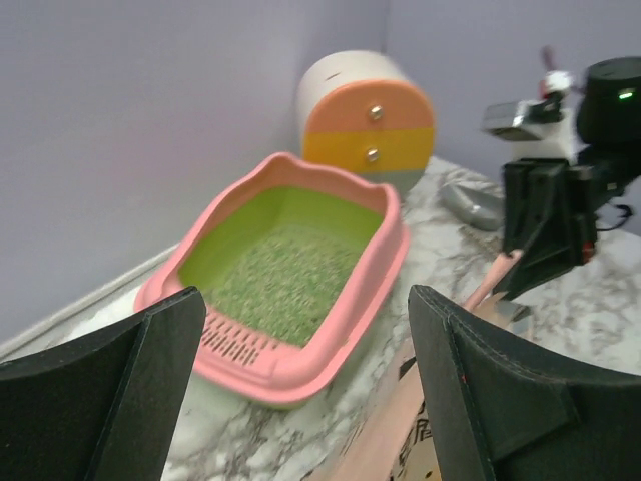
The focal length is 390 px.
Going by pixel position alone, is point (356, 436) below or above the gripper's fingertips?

below

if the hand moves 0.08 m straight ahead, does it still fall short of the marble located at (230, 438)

no

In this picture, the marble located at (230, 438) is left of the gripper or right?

left

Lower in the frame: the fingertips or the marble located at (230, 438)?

the marble located at (230, 438)

